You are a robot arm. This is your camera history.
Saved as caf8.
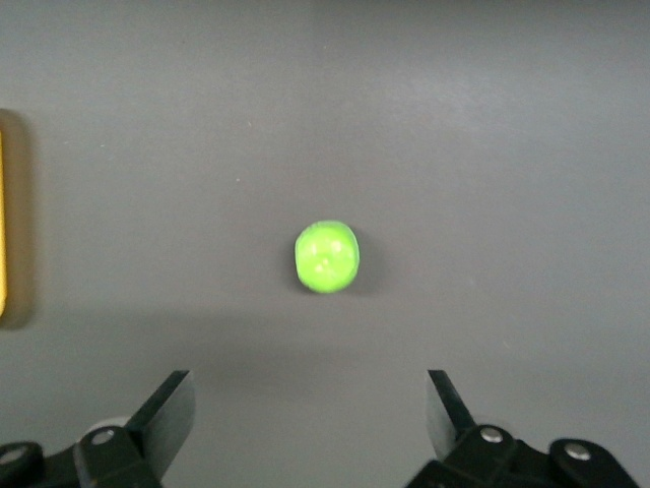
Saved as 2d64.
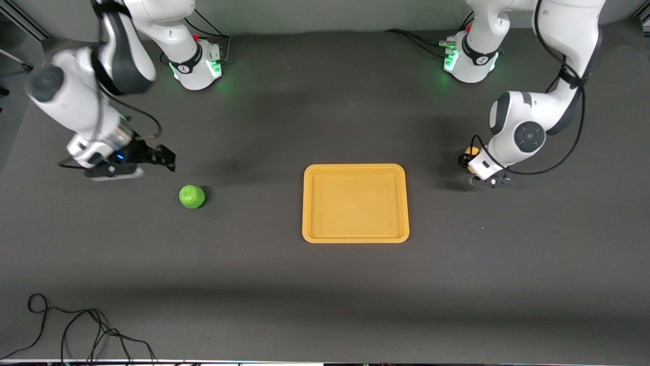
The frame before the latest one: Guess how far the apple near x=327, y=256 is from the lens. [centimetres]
around 39.8 centimeters
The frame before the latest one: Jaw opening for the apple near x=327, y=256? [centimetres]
around 6.8 centimeters
